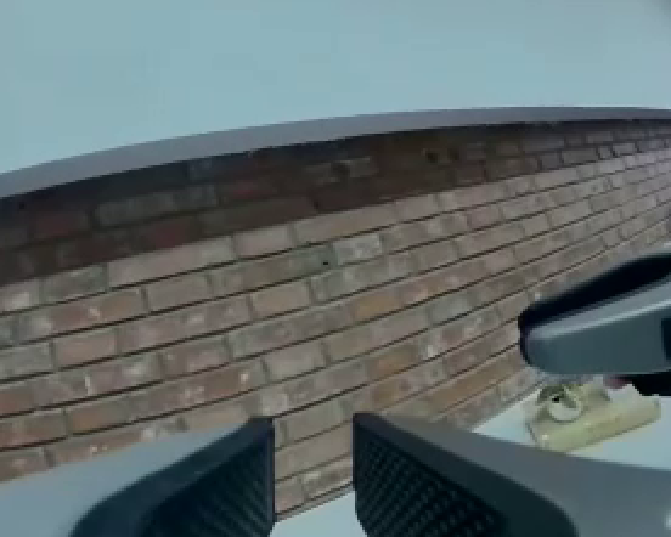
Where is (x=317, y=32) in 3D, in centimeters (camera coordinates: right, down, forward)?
(-2.9, -46.6, 64.3)

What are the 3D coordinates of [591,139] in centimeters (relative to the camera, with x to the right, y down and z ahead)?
(93.0, -44.6, 114.5)

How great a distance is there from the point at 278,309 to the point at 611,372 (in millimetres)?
578

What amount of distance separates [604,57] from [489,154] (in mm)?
748

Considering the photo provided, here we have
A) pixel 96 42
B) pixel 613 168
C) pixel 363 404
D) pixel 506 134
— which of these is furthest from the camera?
pixel 613 168

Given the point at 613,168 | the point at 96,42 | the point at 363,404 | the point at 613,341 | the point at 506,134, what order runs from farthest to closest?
the point at 613,168, the point at 506,134, the point at 363,404, the point at 96,42, the point at 613,341

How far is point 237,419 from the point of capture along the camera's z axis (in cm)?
61.5

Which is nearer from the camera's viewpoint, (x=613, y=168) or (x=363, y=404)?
(x=363, y=404)

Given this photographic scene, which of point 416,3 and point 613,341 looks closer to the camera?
point 613,341

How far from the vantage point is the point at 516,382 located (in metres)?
0.83

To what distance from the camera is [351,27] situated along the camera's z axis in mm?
674

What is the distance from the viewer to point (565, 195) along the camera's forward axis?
1.02 metres

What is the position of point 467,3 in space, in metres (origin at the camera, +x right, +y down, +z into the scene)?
(0.374, -0.709, 0.833)

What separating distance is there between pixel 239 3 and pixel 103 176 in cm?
42.9

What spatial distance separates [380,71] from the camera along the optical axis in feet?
2.22

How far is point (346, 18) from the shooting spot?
2.216 ft

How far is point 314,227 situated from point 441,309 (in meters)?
0.33

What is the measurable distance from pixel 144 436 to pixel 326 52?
781 millimetres

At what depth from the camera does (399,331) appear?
29.60 inches

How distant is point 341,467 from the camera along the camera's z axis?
662mm

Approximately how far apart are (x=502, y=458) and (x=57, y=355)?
2.274 feet

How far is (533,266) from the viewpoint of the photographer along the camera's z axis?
36.14 inches

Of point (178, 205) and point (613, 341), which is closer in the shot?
point (613, 341)
